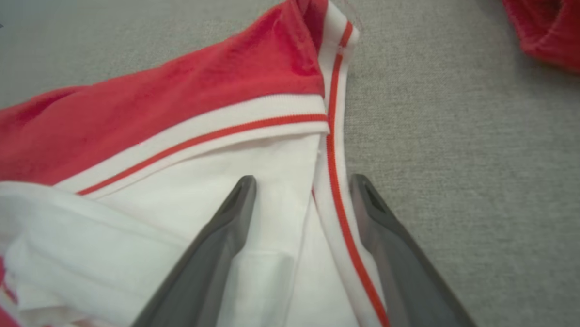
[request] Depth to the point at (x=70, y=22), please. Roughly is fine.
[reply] 25 cm
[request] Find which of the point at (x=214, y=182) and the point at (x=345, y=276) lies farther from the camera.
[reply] the point at (x=214, y=182)
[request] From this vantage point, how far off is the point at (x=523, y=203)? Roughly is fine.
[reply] 9 cm
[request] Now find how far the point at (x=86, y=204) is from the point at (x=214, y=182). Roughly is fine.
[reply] 6 cm
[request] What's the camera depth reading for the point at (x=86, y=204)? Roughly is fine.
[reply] 10 cm
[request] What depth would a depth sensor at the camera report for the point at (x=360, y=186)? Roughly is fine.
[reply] 9 cm
